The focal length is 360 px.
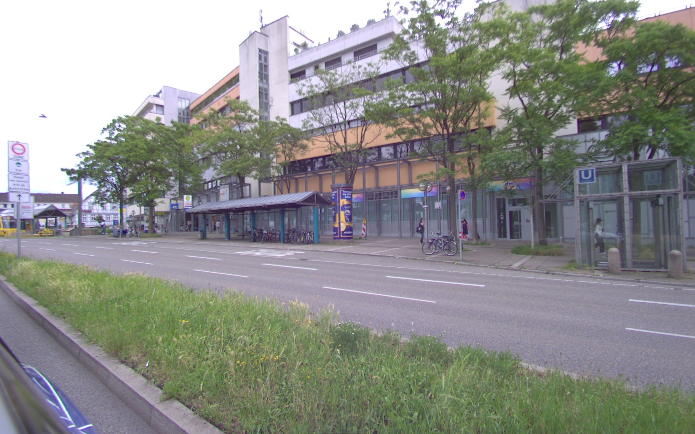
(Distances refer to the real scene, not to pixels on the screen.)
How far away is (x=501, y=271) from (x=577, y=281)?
2.51 metres

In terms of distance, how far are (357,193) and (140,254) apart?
20203 mm

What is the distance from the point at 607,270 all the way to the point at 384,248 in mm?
11958

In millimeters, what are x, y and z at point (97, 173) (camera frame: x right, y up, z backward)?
(-25756, 4284, -37960)

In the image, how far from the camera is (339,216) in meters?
25.2

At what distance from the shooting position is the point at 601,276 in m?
11.0

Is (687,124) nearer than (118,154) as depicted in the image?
Yes

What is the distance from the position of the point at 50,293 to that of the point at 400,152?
112ft

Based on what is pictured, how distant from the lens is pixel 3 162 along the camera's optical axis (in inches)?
461

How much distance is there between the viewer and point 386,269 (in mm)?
13816

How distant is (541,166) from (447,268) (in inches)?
318

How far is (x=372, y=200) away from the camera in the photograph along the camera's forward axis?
3410 cm

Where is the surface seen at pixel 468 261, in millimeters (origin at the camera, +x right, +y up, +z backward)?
(5320, -1879, -15175)

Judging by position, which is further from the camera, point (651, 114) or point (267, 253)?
point (267, 253)

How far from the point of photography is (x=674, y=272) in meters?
10.4

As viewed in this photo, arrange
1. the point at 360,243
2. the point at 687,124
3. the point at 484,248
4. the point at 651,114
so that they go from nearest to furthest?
the point at 687,124 < the point at 651,114 < the point at 484,248 < the point at 360,243

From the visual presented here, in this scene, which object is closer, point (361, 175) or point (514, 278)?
point (514, 278)

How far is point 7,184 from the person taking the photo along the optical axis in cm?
1175

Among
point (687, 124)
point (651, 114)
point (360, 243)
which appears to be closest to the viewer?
point (687, 124)

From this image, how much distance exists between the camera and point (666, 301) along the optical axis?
754 cm

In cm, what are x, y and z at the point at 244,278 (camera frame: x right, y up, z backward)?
(-289, -180, -1063)

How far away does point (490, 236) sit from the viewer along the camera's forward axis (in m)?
28.0

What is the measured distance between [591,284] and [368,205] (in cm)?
2497
